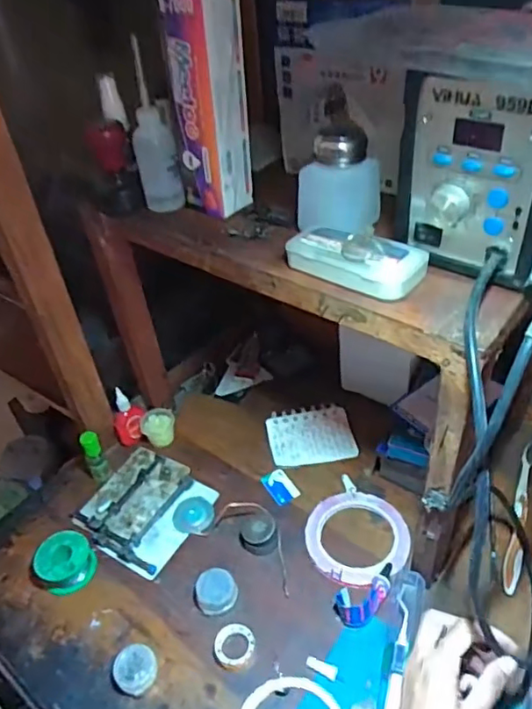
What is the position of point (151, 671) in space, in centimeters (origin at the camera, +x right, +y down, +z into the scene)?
(-9.9, 27.5, 48.5)

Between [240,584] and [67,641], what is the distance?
0.17 metres

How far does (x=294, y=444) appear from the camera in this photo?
26.63 inches

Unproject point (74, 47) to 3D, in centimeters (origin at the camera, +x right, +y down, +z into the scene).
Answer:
(-24.5, -39.2, 71.6)

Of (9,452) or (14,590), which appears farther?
(9,452)

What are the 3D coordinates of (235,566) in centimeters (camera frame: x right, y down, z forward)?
(-3.0, 21.3, 56.4)

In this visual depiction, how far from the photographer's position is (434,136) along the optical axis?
1.167 feet

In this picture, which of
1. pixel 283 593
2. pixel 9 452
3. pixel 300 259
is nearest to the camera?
pixel 300 259

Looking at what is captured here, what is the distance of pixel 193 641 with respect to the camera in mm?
514

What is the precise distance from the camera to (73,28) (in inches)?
27.74

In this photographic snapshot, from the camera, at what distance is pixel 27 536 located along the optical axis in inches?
23.77

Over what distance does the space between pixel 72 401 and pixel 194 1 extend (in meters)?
0.42

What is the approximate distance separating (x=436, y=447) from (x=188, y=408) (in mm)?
400

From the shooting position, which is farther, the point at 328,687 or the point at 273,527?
the point at 273,527

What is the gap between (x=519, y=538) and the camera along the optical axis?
1.795 ft

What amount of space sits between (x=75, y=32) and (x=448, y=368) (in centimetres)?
65.0

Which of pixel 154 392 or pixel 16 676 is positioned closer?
pixel 16 676

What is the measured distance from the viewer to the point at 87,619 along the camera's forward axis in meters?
0.54

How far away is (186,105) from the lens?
45.3cm

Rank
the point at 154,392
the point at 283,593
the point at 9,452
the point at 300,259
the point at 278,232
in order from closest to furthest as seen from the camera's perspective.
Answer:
the point at 300,259
the point at 278,232
the point at 283,593
the point at 154,392
the point at 9,452

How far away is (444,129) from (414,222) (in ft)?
0.22

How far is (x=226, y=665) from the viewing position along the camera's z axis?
1.613 ft

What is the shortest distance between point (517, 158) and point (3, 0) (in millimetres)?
564
